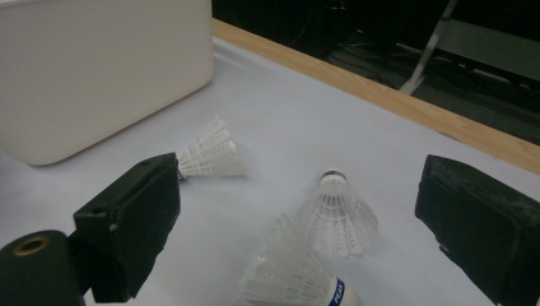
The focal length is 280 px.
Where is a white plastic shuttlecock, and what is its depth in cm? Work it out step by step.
Location: (336, 219)
Endpoints: (314, 196), (364, 247)
Apparent size = √((364 - 314)² + (247 - 196)²) = 71 px
True size ≈ 6.0 cm
Depth = focal length × true size / apparent size = 280 × 6.0 / 71 = 23.7 cm
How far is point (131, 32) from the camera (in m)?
0.252
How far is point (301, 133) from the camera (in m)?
0.335
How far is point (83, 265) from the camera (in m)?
0.062
